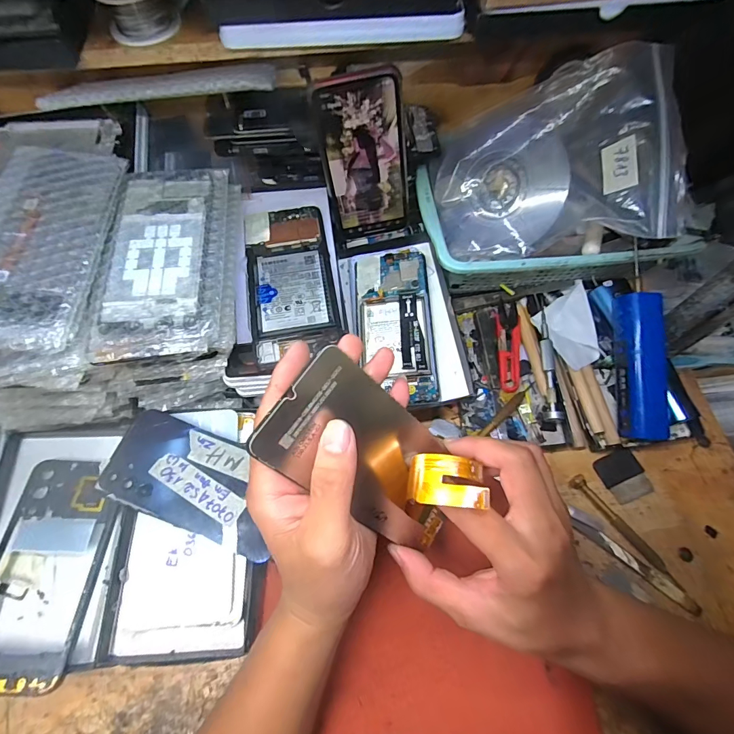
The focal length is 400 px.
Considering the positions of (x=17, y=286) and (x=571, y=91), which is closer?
(x=17, y=286)

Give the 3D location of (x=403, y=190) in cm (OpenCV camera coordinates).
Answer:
(3.5, -17.2, 38.7)

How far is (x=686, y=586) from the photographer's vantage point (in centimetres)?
32.0

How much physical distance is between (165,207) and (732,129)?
71.7cm

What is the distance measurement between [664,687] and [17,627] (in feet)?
1.447

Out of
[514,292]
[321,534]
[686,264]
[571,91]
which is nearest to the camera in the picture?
[321,534]

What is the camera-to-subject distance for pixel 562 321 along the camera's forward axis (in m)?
0.405

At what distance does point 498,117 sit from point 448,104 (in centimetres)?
7.2

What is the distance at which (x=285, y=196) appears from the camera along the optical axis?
39.3 centimetres

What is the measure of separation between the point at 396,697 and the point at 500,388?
0.865ft

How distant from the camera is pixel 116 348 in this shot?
0.278 meters

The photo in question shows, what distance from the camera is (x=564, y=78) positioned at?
333 mm

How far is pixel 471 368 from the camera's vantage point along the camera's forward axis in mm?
407

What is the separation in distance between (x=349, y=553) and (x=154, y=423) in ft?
0.774

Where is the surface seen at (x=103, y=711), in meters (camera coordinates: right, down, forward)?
(-0.196, 0.256, 0.294)

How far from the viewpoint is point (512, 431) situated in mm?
376

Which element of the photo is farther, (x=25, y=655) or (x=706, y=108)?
(x=706, y=108)

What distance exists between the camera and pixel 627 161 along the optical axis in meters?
0.308

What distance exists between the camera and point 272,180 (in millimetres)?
395

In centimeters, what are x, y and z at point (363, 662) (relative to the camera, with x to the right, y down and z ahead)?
(-0.2, 22.5, 30.1)

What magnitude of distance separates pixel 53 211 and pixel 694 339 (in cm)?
55.8

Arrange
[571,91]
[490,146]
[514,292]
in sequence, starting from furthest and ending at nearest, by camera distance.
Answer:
[514,292] → [490,146] → [571,91]

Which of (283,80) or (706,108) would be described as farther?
(706,108)
